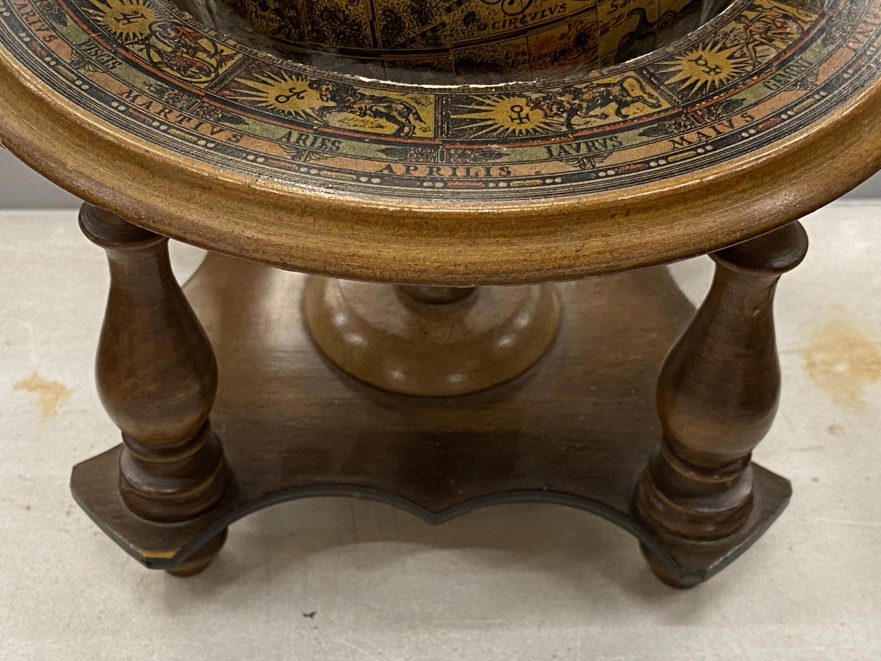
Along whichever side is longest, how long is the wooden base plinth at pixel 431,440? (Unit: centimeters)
~19.4 cm

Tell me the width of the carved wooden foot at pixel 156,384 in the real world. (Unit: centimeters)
~2.9 cm

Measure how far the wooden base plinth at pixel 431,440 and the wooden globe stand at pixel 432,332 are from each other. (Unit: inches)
~1.3 in

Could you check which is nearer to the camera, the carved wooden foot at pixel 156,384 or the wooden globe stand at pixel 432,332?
the carved wooden foot

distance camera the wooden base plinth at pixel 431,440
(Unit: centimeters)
~43.7 cm

